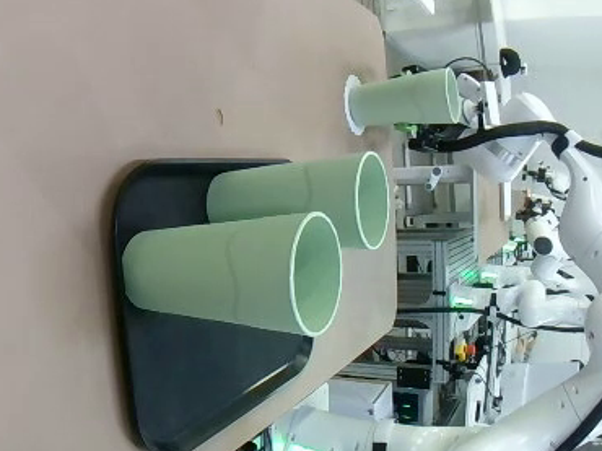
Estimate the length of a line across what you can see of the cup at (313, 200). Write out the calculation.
Physical size ≈ 17.1 cm
Edge pixels: (207, 200), (389, 200)
Size in pixels = 389 - 207 = 182 px
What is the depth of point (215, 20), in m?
0.55
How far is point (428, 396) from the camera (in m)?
2.82
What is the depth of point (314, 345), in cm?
79.2
